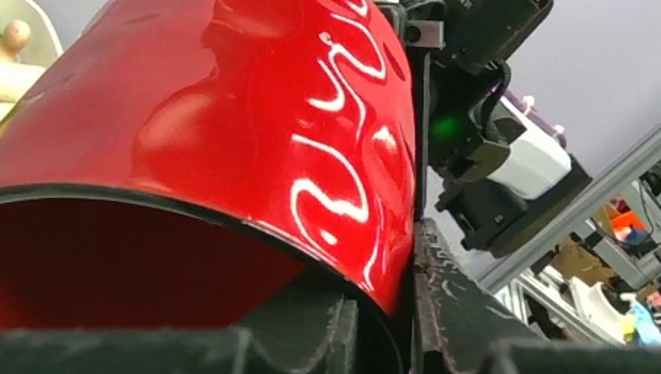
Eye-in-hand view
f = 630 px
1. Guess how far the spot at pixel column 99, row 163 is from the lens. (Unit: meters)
It's roughly 0.096 m from the lens.
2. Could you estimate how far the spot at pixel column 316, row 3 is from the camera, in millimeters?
Somewhere near 130 mm.
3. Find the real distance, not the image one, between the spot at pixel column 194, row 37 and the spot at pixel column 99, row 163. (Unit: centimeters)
~3.3 cm
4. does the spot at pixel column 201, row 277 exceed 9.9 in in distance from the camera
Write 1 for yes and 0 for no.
0
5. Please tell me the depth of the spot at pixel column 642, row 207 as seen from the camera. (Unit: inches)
I'd say 39.5 in.
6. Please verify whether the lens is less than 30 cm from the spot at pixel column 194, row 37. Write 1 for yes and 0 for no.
1
